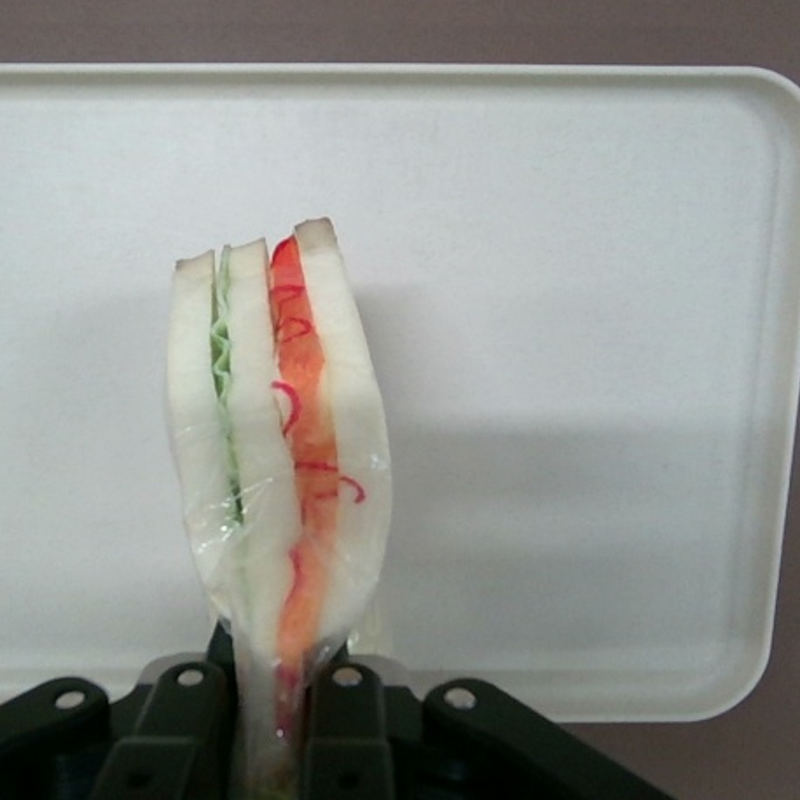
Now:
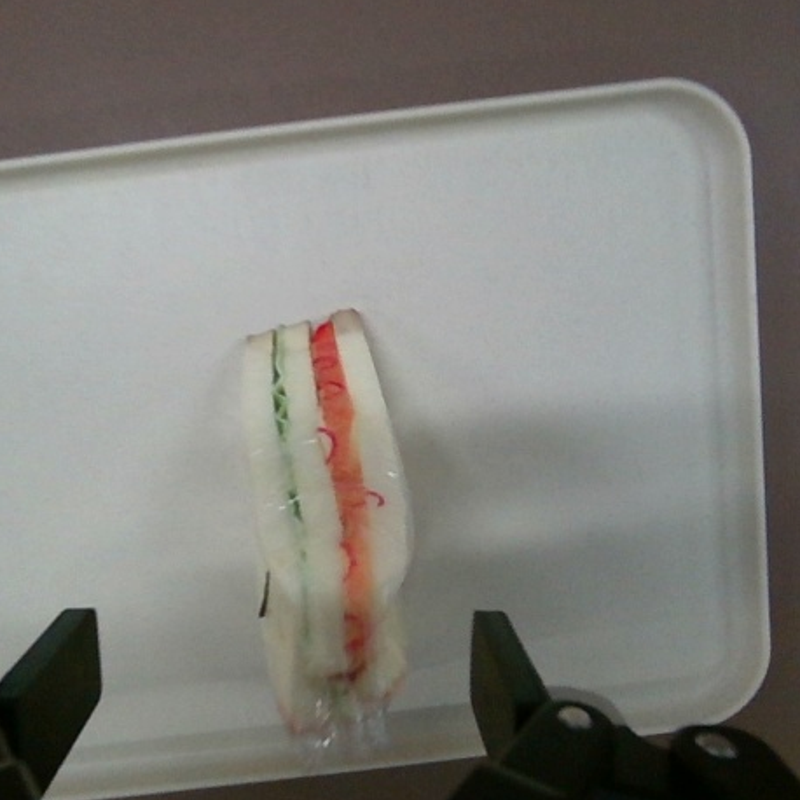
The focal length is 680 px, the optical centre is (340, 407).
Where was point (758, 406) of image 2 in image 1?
[793, 411]
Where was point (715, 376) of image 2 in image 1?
[754, 376]
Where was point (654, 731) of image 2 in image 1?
[642, 718]
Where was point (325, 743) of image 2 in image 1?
hidden
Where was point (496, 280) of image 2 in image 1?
[551, 251]
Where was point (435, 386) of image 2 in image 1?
[475, 351]
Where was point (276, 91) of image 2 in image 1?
[354, 29]
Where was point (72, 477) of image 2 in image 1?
[99, 398]
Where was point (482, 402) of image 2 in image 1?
[520, 373]
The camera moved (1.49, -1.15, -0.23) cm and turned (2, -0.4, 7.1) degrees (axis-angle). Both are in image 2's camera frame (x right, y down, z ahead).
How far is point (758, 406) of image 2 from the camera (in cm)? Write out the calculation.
Match in image 1: (793, 411)
Lens distortion: small
Corrected for the turn = (793, 411) rotated by (-2, 0.4, -7.1) degrees = (798, 378)
Shift in x = 798 - 758 = 40 px
Pixels from centre = 798 - 340 = 458 px
Depth = (focal length * move right - pixels from centre * move ahead) / shift = (680 * 1.49 - 458 * (-0.23)) / 40 = (1013.2 - (-105.34)) / 40 = 1118.54 / 40 = 28.0 cm
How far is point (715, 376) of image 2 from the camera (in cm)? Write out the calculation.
Match in image 1: (754, 376)
Lens distortion: small
Corrected for the turn = (754, 376) rotated by (-2, 0.4, -7.1) degrees = (754, 348)
Shift in x = 754 - 715 = 39 px
Pixels from centre = 754 - 340 = 414 px
Depth = (focal length * move right - pixels from centre * move ahead) / shift = (680 * 1.49 - 414 * (-0.23)) / 39 = (1013.2 - (-95.22)) / 39 = 1108.42 / 39 = 28.4 cm
